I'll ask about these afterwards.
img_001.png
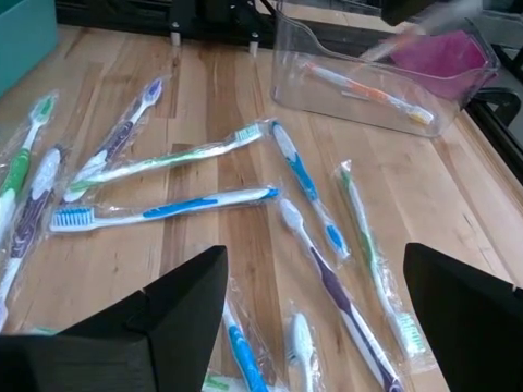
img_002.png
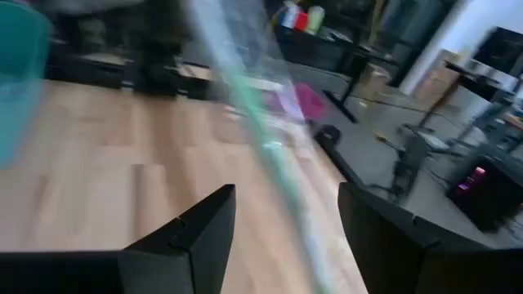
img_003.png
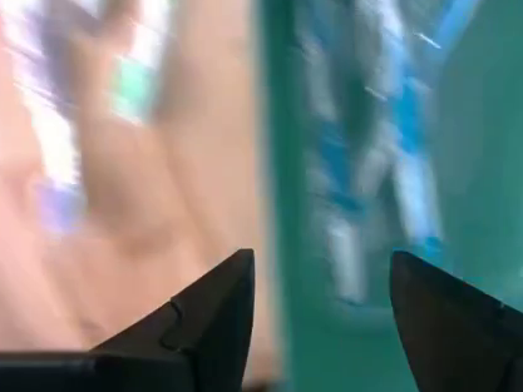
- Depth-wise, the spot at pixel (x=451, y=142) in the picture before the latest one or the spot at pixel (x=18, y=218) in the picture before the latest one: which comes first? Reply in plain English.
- The spot at pixel (x=451, y=142) in the picture before the latest one and the spot at pixel (x=18, y=218) in the picture before the latest one differ in depth, and the closer of them is the spot at pixel (x=18, y=218) in the picture before the latest one.
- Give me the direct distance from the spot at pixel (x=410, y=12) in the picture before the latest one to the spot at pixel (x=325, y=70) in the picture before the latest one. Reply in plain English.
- The straight-line distance between the spot at pixel (x=410, y=12) in the picture before the latest one and the spot at pixel (x=325, y=70) in the picture before the latest one is 1757 mm.
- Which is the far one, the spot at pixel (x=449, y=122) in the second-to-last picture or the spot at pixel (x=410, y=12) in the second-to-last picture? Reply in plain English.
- Of the spot at pixel (x=449, y=122) in the second-to-last picture and the spot at pixel (x=410, y=12) in the second-to-last picture, the one sitting further away is the spot at pixel (x=410, y=12) in the second-to-last picture.
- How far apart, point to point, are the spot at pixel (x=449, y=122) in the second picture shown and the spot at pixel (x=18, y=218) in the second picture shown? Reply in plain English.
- The straight-line distance between the spot at pixel (x=449, y=122) in the second picture shown and the spot at pixel (x=18, y=218) in the second picture shown is 4502 mm.
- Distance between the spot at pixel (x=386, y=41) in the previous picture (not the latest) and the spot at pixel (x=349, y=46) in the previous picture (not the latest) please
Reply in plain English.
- The real-world distance between the spot at pixel (x=386, y=41) in the previous picture (not the latest) and the spot at pixel (x=349, y=46) in the previous picture (not the latest) is approximately 2547 mm.
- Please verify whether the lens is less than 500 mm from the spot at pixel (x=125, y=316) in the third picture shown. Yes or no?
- Yes.
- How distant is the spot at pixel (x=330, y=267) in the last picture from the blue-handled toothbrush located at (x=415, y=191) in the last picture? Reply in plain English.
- The direct distance between the blue-handled toothbrush located at (x=415, y=191) in the last picture and the spot at pixel (x=330, y=267) in the last picture works out to 70 mm.
